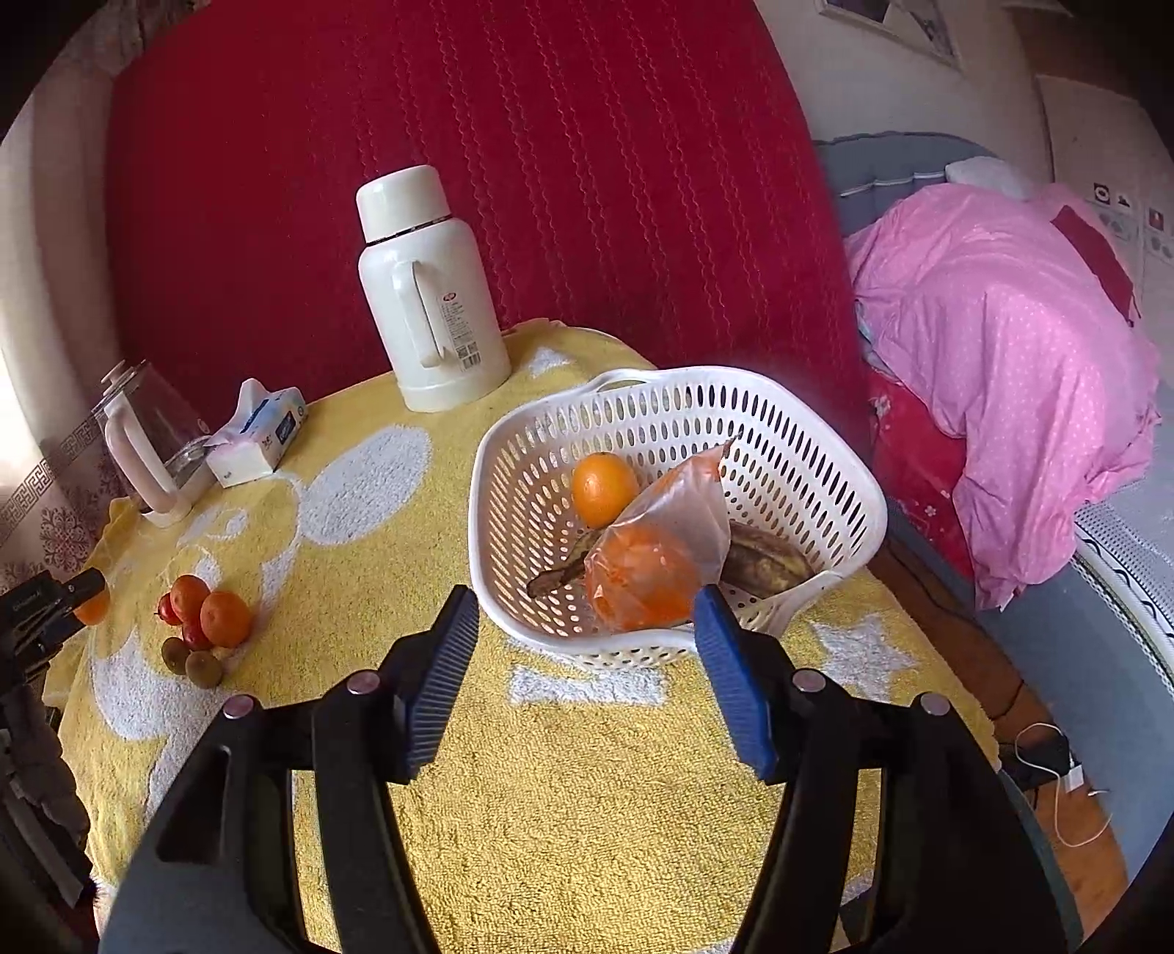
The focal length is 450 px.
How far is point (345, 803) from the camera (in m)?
0.045
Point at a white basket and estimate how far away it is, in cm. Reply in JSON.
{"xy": [792, 478], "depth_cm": 21.8}
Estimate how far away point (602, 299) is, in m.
0.826
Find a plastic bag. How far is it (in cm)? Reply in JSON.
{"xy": [666, 548], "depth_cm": 16.3}
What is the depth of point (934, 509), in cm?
80.8
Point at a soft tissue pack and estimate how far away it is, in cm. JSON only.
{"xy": [250, 445], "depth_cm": 38.9}
